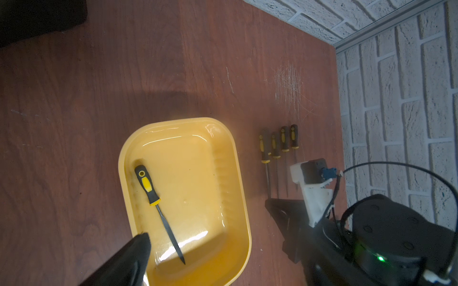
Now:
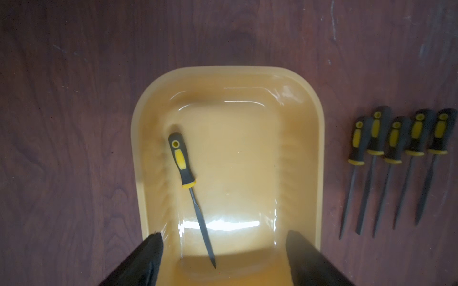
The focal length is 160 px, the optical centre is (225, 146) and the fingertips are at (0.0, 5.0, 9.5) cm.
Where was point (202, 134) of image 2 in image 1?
[160, 162]
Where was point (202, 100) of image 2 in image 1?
[157, 139]
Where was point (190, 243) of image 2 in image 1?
[162, 250]
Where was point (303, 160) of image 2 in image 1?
[229, 166]
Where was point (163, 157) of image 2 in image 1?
[132, 186]
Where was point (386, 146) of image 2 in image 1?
[272, 149]
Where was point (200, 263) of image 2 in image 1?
[172, 264]
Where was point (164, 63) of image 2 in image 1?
[122, 116]
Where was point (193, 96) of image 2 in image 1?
[150, 137]
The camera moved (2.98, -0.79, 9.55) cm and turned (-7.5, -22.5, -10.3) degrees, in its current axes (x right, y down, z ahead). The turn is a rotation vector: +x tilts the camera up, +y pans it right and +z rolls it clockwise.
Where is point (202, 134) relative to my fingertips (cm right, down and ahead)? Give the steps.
In image 1: (160, 162)
Lens distortion: small
With the camera's turn undone = (160, 162) rotated by (7.5, 22.5, 10.3) degrees = (226, 135)
Shift in x = 226 - 202 = 24 px
Pixels from centre = 226 - 225 = 1 px
Depth = (focal length × move right - pixels from centre × move ahead) / shift = (160 × 2.98 - 1 × 9.55) / 24 = (476.8 - 9.55) / 24 = 467.25 / 24 = 19.5 cm
Right of the camera = (x - centre x) × depth / focal length = (202 - 225) × 19.5 / 160 = -2.8 cm
Down from the camera = (y - centre y) × depth / focal length = (134 - 146) × 19.5 / 160 = -1.5 cm
Offset = (right, down, depth) - fingertips = (-2.8, -1.5, 19.5) - (0.0, 5.0, 9.5) = (-2.8, -6.5, 10.0) cm
Between the fingers? no
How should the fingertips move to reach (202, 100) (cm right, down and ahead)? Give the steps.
In image 1: (157, 139)
Lens distortion: small
With the camera's turn undone = (157, 139) rotated by (7.5, 22.5, 10.3) degrees = (227, 113)
Shift in x = 227 - 202 = 25 px
Pixels from centre = 227 - 225 = 2 px
Depth = (focal length × move right - pixels from centre × move ahead) / shift = (160 × 2.98 - 2 × 9.55) / 25 = (476.8 - 19.1) / 25 = 457.7 / 25 = 18.3 cm
Right of the camera ≈ -2.6 cm
Down from the camera ≈ -4.9 cm
Offset = (right, down, depth) - fingertips = (-2.6, -4.9, 18.3) - (0.0, 5.0, 9.5) = (-2.6, -9.9, 8.8) cm
Between the fingers? no
